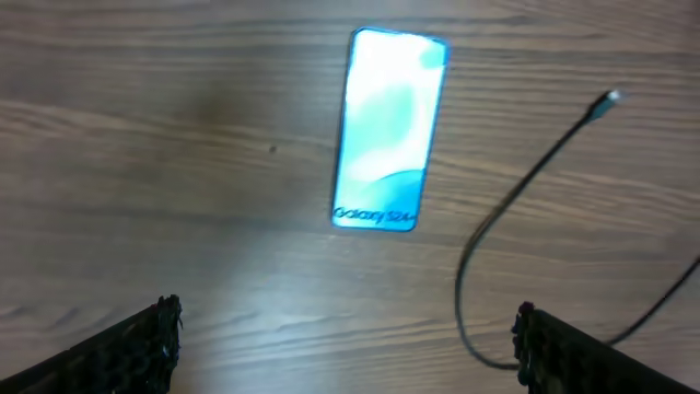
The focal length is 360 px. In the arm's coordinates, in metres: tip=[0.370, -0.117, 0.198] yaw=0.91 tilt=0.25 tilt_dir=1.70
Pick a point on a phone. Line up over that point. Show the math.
Phone: at (397, 64)
Going straight down, the gripper lands at: (305, 170)
Offset right in the picture: about 0.070 m
Offset up in the picture: about 0.082 m
Picture right, in the arm's axes = (cos(yaw), sin(yaw)) = (cos(0.91), sin(0.91)) = (0.614, 0.790)
Picture up, in the arm's axes = (-sin(yaw), cos(yaw)) = (-0.790, 0.614)
Move = offset right * picture right + offset up * picture up = 0.070 * (0.614, 0.790) + 0.082 * (-0.790, 0.614) = (-0.022, 0.106) m
Target = tip + move = (0.370, -0.117) + (-0.022, 0.106) = (0.348, -0.011) m
Length of the move = sqrt((-0.022)^2 + 0.106^2) = 0.108 m
Lined up before moving (within 0.02 m)? 0.108 >= 0.02, so no
